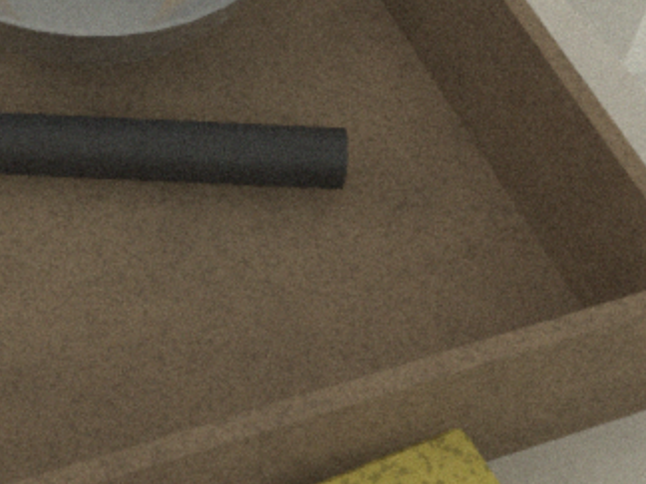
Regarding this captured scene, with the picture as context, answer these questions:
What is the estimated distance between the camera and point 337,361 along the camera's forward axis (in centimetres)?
59.5

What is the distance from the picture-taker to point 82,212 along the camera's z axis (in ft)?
2.036

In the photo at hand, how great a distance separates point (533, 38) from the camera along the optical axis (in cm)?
61.1

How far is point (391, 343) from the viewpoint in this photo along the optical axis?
1.980 feet

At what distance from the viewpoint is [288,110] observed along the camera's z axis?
0.669 meters
